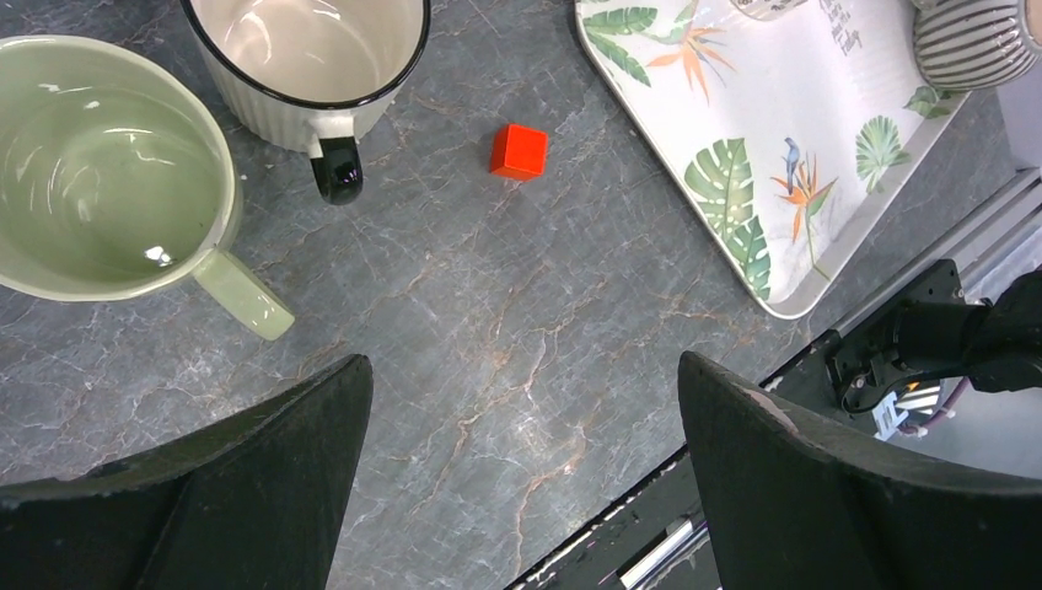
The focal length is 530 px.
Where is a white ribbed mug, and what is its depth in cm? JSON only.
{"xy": [978, 49], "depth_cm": 45.0}
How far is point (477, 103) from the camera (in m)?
0.321
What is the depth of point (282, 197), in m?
0.279
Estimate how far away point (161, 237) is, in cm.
25.3
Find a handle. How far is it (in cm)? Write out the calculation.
Location: (226, 277)
Edges: (205, 258), (282, 333)
Size in the image = sqrt((282 - 205)^2 + (333 - 258)^2) = 107 px
Real size ≈ 4.0 cm
Depth = focal length * real size / size in the image = 530 * 4.0 / 107 = 19.8 cm
